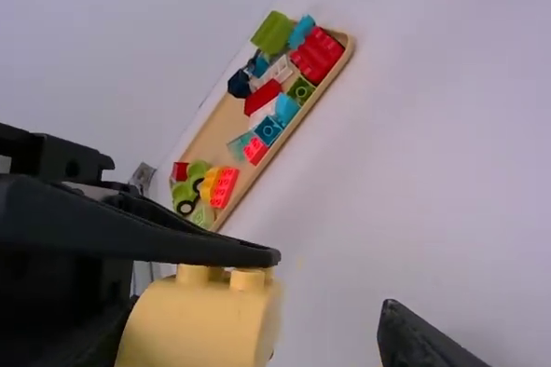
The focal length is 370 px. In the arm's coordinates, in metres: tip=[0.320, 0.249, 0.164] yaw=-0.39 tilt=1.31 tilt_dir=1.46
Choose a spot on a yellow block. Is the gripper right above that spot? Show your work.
Yellow block: pixel (199, 333)
Going straight down, the gripper lands at: (256, 321)
Offset right in the image ≈ -0.003 m
Offset up in the image ≈ -0.006 m
Image right, in the arm's axes = (cos(yaw), sin(yaw)) = (cos(-0.39), sin(-0.39)) = (0.925, -0.380)
Image up, in the arm's axes = (-sin(yaw), cos(yaw)) = (0.380, 0.925)
Move = offset right × image right + offset up × image up = -0.003 × (0.925, -0.380) + (-0.006) × (0.380, 0.925) = (-0.005, -0.004) m
New position = tip + move = (0.320, 0.249) + (-0.005, -0.004) = (0.315, 0.245) m
Distance to move = √((-0.005)² + (-0.004)²) = 0.006 m
Lined up (within 0.02 m)? 0.006 < 0.02, so yes
